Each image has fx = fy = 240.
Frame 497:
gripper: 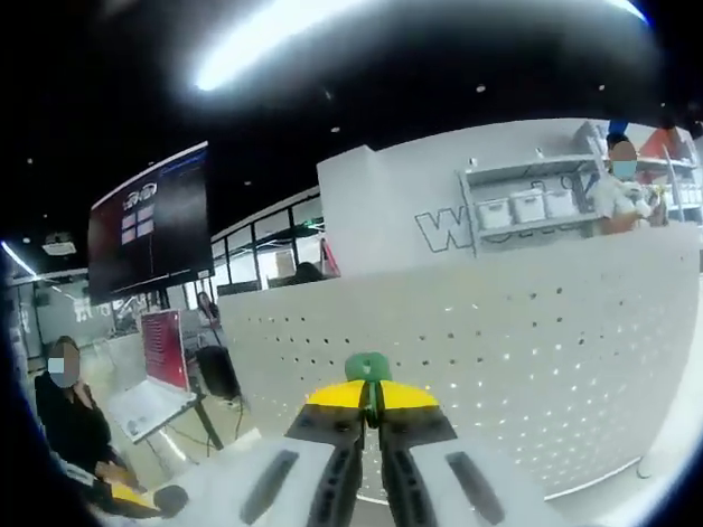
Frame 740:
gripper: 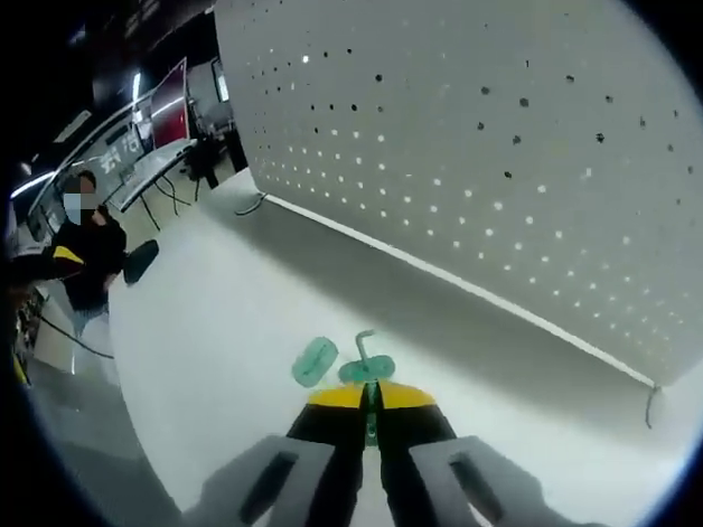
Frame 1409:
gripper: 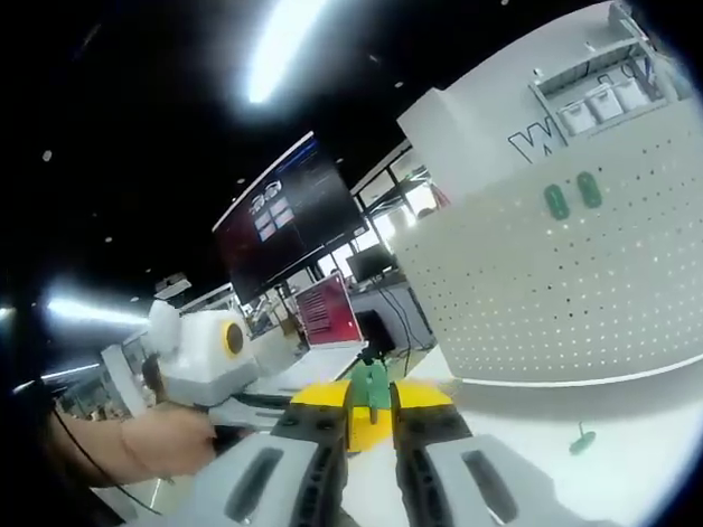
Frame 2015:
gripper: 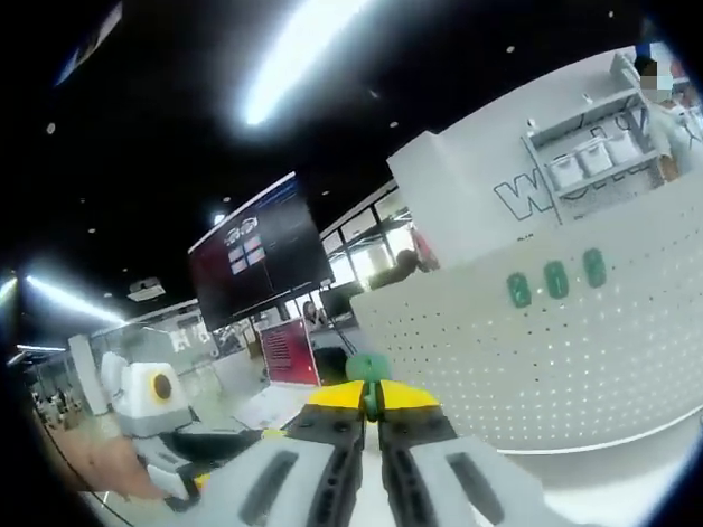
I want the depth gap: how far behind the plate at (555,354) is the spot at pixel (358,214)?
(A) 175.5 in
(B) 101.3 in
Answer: A
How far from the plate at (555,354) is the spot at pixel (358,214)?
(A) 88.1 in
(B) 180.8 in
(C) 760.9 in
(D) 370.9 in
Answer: B
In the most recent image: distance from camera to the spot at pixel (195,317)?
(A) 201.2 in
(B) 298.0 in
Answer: A
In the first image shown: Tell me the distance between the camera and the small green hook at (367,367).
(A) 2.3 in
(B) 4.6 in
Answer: B
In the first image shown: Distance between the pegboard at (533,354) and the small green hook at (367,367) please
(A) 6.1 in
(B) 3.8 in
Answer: A
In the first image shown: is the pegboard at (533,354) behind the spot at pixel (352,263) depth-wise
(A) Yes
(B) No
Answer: B
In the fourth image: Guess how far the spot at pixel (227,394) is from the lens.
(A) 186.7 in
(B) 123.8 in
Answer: B
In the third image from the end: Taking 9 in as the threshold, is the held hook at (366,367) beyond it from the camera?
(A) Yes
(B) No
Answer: B
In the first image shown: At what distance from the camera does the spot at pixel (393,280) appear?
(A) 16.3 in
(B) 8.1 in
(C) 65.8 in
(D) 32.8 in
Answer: B
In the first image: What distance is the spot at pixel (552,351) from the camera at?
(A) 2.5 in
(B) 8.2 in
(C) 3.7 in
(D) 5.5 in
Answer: D
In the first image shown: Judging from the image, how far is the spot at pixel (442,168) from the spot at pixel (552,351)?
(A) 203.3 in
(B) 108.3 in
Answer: B
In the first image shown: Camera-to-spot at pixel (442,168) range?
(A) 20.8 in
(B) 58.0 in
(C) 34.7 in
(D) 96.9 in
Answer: D
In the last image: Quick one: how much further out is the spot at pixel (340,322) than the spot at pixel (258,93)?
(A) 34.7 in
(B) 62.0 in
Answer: B
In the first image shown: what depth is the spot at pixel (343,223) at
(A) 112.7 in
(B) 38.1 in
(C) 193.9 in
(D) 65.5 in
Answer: A
